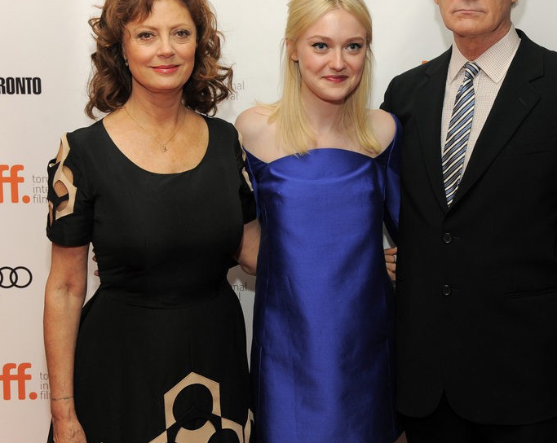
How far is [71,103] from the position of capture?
2.71m

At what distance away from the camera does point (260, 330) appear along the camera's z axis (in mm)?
2050

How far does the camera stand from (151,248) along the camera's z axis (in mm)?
1845

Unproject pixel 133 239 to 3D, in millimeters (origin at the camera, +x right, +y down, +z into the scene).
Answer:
(-343, 43, 1837)

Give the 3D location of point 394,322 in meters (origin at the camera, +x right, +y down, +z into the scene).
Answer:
(0.31, 0.27, 2.05)

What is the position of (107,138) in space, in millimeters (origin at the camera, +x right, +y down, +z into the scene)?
(-415, -203, 1883)

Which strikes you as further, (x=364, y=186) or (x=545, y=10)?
(x=545, y=10)

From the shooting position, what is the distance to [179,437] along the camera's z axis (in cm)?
188

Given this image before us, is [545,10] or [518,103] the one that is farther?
[545,10]

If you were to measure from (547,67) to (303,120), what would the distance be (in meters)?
0.63

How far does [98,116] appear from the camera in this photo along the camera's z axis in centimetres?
275

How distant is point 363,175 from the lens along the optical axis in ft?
6.56

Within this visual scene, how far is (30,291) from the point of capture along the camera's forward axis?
280cm

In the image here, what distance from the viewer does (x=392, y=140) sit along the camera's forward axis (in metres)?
2.09

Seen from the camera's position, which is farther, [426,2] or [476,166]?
[426,2]

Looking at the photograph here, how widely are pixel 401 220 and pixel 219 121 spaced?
55cm

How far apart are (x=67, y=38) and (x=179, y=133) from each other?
3.11ft

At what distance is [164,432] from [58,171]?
0.68 metres

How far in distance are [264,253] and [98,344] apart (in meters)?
0.48

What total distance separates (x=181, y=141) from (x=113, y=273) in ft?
1.21

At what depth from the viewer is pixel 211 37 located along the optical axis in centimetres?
201
